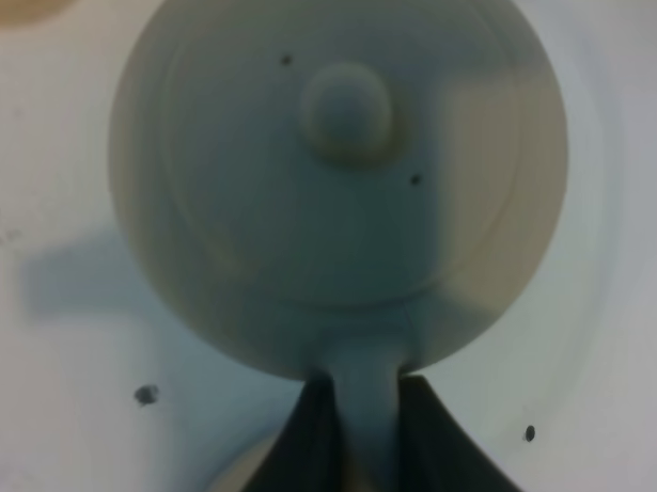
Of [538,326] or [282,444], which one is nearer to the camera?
[282,444]

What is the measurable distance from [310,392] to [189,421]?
6.01 inches

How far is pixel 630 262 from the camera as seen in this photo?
36.3 cm

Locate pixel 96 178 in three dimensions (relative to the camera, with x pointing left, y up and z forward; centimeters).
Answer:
(7.9, 2.3, 22.3)

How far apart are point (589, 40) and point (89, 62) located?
24.3 cm

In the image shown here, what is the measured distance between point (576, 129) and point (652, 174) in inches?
2.56

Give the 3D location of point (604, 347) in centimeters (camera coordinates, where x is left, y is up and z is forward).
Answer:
(-15.1, -5.6, 35.9)

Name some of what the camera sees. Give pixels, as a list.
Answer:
- brown teapot (334, 178)

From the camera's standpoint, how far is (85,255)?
0.734ft

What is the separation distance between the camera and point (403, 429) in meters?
0.099

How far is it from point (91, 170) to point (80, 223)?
0.018 metres

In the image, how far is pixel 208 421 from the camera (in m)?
0.252

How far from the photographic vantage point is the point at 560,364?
13.53 inches

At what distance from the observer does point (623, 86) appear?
1.136 ft

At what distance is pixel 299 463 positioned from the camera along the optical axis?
88mm

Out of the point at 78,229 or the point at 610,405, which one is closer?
the point at 78,229

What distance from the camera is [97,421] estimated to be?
0.231 metres
